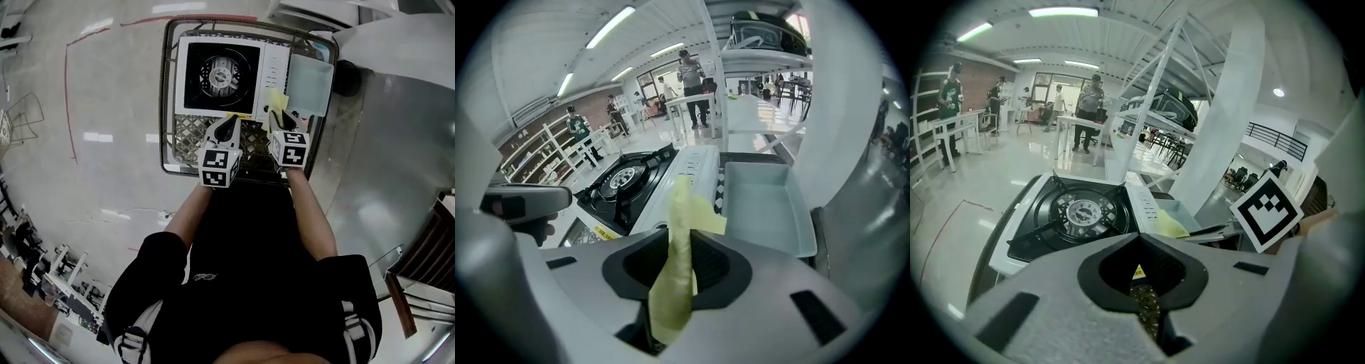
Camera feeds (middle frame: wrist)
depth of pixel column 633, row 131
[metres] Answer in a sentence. The z-distance from the camera to pixel column 633, row 131 is 3.825 m.
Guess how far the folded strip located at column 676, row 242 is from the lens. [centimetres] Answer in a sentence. Seen from the camera, the folded strip located at column 676, row 242 lies at a depth of 10.0 cm.
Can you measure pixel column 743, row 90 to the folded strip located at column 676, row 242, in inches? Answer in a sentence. Pixel column 743, row 90 and the folded strip located at column 676, row 242 sit about 98.4 in from each other.
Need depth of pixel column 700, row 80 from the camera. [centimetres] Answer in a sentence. From where the picture was taken, pixel column 700, row 80 is about 172.0 cm away.
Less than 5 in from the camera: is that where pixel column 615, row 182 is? No.
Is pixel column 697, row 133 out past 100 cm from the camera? Yes.
